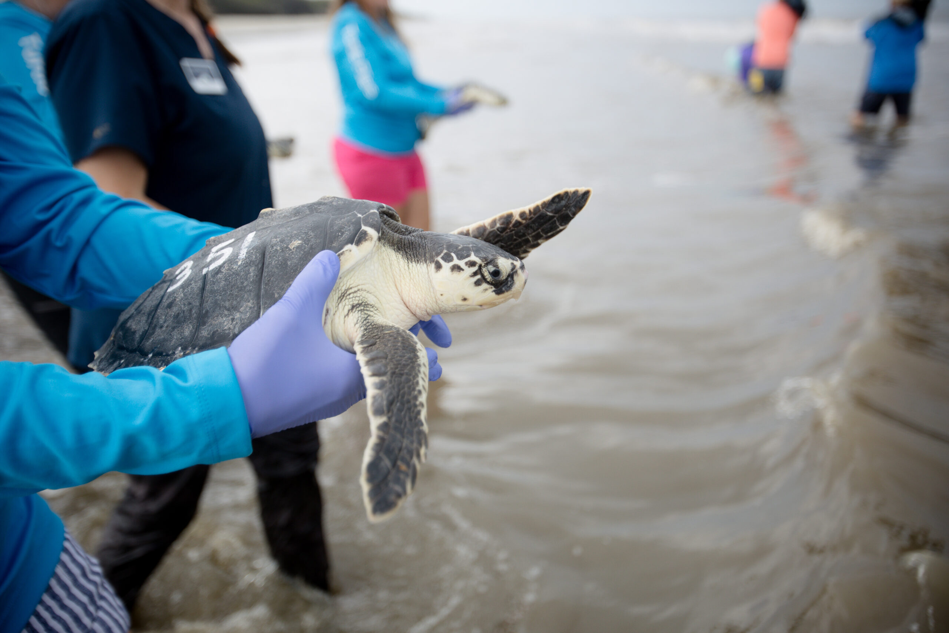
camera to the blue sleeve cuff @ (219,403) distance pls
A: 14.1 inches
B: 8.7 inches
A
Which one's further back, the purple latex glove @ (300,357) or the sea turtle @ (352,310)?
A: the purple latex glove
B: the sea turtle
B
Now find how far the purple latex glove @ (300,357) is from the blue sleeve cuff @ (219,403).
A: 3.6 inches
B: 2.6 inches
B
